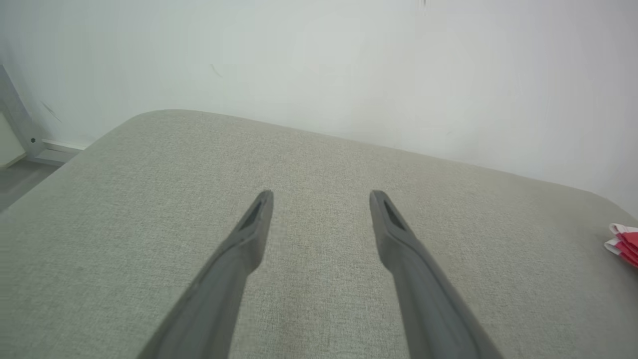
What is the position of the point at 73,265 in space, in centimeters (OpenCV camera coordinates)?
(-20.0, 7.6, 18.8)

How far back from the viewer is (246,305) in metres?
0.187

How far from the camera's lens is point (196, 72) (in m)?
0.543

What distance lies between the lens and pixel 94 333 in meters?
0.157

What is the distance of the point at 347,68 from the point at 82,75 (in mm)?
630

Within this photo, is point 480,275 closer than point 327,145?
Yes

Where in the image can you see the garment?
[623,244]

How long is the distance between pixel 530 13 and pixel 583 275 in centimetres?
48.4

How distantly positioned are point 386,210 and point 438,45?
54.1 cm

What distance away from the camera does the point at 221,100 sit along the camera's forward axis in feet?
1.901

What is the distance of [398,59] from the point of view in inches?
20.17

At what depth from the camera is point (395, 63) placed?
51.7 cm

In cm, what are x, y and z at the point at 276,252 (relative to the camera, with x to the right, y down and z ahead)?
(-3.8, 7.4, 22.5)

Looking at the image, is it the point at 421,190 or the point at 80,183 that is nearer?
the point at 80,183

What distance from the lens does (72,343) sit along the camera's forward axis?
150 millimetres

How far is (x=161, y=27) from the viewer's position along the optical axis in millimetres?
491

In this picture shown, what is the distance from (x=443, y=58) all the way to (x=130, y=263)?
61.5cm

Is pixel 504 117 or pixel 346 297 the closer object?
pixel 346 297
